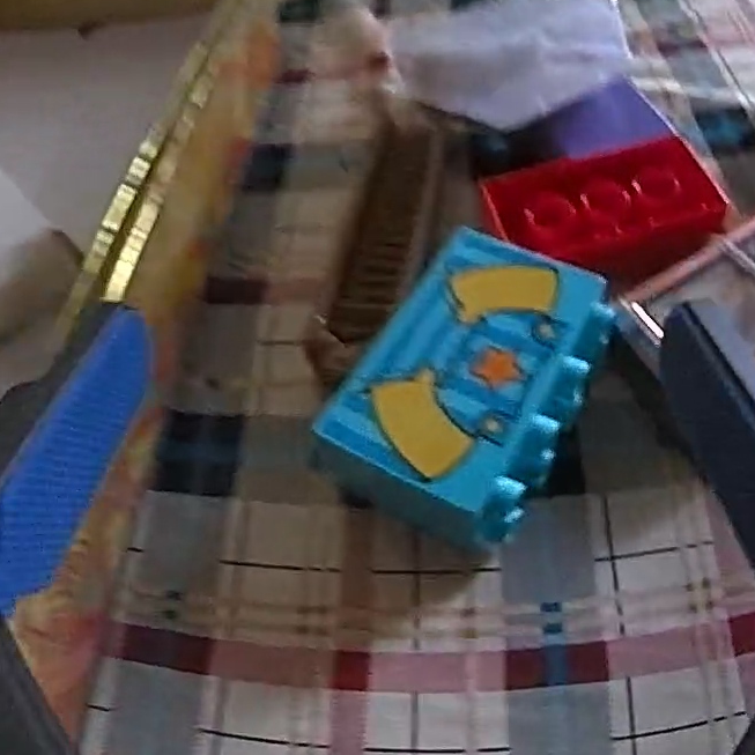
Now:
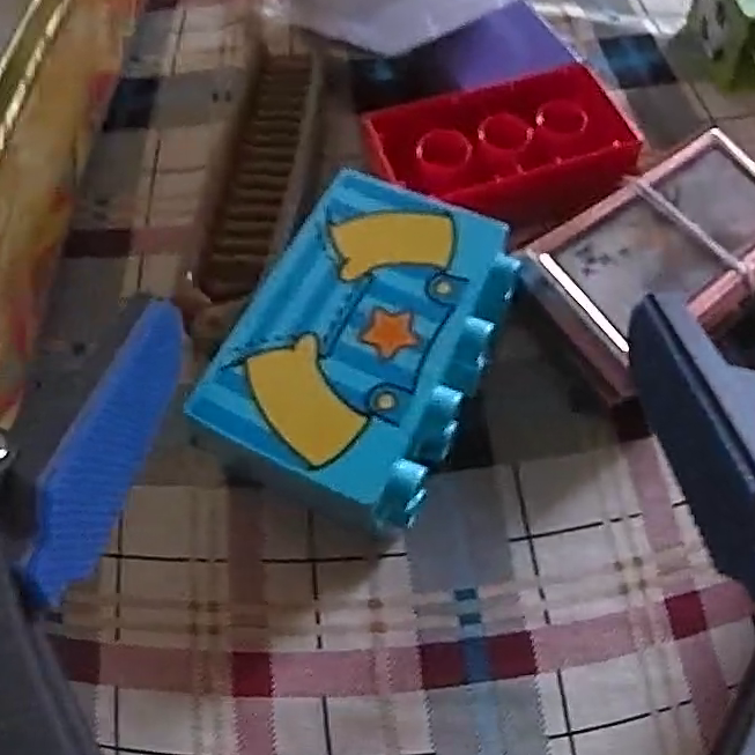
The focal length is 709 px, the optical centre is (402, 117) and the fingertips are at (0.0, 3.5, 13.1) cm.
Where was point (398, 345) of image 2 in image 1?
[505, 378]
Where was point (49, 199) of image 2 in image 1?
[189, 250]
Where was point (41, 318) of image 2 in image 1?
[180, 354]
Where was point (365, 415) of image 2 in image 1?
[473, 436]
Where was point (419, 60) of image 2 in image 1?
[530, 134]
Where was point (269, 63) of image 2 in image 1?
[395, 136]
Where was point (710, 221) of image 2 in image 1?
out of view
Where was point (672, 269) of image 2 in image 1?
[751, 319]
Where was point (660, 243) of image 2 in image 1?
[741, 295]
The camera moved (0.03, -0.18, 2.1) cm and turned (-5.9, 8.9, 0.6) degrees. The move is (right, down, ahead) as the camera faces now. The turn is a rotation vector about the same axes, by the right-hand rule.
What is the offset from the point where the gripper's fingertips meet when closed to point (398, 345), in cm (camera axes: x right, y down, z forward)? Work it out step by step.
Match in image 1: (505, 378)
Lens distortion: too large to triangulate
Depth ~ 12.1 cm
Right of the camera = (x - centre x) * depth / focal length = (398 - 402) * 12.1 / 709 = -0.1 cm
Down from the camera = (y - centre y) * depth / focal length = (345 - 117) * 12.1 / 709 = 3.9 cm
Offset = (right, down, depth) - fingertips = (-0.1, 3.9, 12.1) - (0.0, 3.5, 13.1) = (-0.1, 0.4, -1.0) cm
Between the fingers? yes
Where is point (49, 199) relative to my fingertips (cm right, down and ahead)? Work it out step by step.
Match in image 1: (189, 250)
Lens distortion: too large to triangulate
Depth ~ 15.6 cm
Right of the camera ~ -8.6 cm
Down from the camera ~ 2.0 cm
Offset = (right, down, depth) - fingertips = (-8.6, 2.0, 15.6) - (0.0, 3.5, 13.1) = (-8.6, -1.5, 2.5) cm
Between the fingers? no
